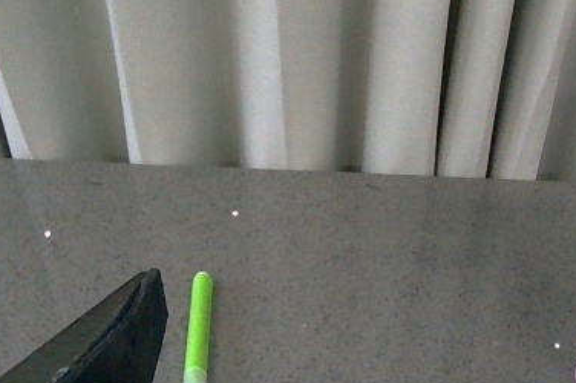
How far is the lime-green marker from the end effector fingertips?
0.363m

